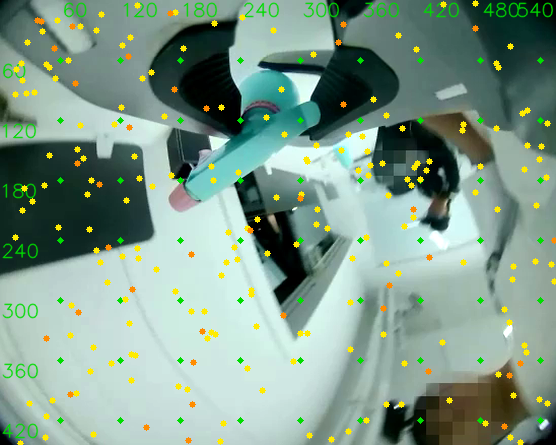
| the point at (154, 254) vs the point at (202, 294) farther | The point at (202, 294). |
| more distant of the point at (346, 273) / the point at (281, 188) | The point at (346, 273). |
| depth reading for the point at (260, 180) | 0.647 m. |
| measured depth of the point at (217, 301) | 0.562 m. |
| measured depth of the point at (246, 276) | 0.704 m. |
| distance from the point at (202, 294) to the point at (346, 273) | 1.643 m. |
